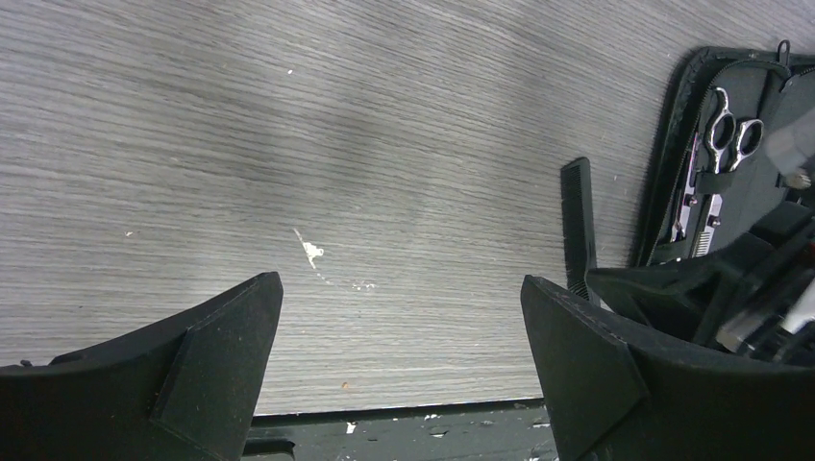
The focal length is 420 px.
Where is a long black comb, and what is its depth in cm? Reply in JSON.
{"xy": [576, 173], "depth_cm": 25.3}
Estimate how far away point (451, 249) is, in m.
0.238
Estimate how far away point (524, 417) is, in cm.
31.7
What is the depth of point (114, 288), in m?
0.177
